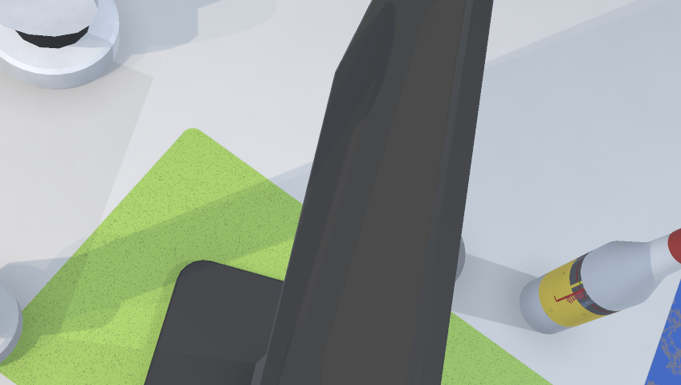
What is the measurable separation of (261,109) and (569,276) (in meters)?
0.355

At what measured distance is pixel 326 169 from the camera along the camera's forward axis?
507 mm

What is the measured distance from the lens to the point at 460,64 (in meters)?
0.258

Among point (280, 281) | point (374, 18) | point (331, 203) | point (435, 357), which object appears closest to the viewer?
point (435, 357)

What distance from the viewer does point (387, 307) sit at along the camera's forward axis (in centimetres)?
25.5

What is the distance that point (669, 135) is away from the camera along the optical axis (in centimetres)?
90.2

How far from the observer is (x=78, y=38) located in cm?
69.1

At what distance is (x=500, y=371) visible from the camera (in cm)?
72.2

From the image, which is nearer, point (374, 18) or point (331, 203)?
point (331, 203)

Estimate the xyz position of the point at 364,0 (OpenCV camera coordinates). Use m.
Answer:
(0.028, -0.229, 0.850)

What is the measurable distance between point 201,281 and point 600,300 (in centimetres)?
36.4

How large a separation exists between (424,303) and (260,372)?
0.412 meters

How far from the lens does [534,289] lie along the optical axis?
734 millimetres

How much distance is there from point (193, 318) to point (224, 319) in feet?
0.093

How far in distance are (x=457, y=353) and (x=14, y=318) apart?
411 millimetres

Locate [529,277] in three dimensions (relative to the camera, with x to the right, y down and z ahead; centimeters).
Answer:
(20.5, 9.3, 77.2)

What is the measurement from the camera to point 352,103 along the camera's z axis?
1.581 feet

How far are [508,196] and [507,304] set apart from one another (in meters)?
0.126

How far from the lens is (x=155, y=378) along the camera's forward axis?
622 mm

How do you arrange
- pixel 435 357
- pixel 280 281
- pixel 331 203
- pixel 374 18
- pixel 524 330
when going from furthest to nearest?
1. pixel 524 330
2. pixel 280 281
3. pixel 374 18
4. pixel 331 203
5. pixel 435 357

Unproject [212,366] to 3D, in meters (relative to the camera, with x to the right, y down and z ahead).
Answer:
(-0.115, 0.156, 0.638)

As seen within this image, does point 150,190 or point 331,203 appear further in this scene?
point 150,190
